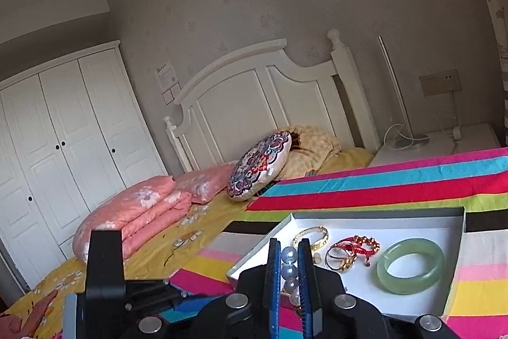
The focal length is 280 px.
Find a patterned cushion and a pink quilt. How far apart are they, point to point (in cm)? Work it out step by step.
Patterned cushion: at (266, 157), depth ~ 112.8 cm
Pink quilt: at (147, 207), depth ~ 130.7 cm
Gap across the image ~ 68.2 cm
Depth gap = 130.7 - 112.8 = 17.9 cm
Distance = sqrt(gap across the image**2 + depth gap**2) = sqrt(68.2**2 + 17.9**2) = 70.5 cm
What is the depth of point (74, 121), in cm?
179.1
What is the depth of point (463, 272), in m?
0.243
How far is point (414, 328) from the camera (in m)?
0.065
